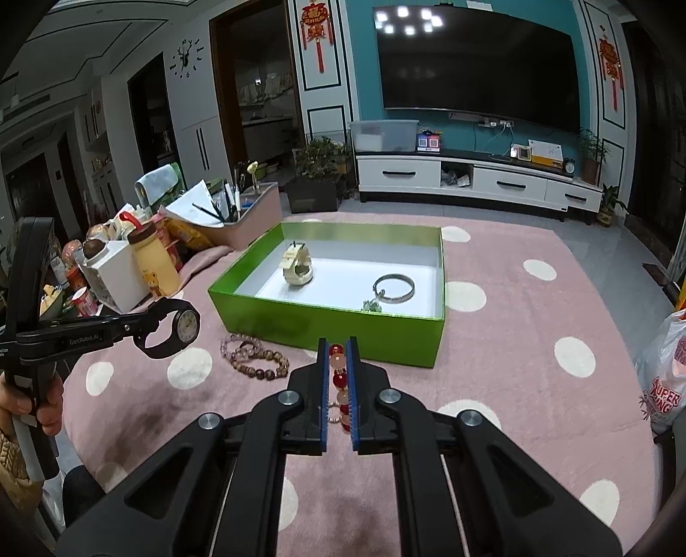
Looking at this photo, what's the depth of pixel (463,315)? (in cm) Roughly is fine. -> Roughly 32cm.
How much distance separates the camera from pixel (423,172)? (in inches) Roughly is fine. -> Roughly 66in.
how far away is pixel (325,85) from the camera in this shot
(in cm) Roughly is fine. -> Roughly 173cm.
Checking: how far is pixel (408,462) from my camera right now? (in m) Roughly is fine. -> Roughly 0.05m.
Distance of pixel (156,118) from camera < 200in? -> Yes.
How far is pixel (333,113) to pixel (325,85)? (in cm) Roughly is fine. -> Roughly 27cm.
